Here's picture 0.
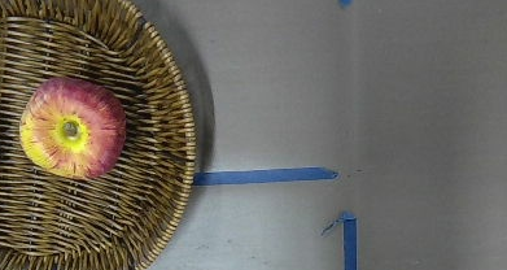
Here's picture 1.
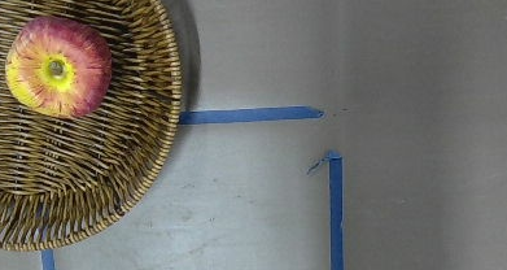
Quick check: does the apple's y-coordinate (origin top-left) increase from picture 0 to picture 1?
no
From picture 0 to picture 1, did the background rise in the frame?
yes
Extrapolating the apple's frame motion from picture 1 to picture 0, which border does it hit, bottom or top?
bottom
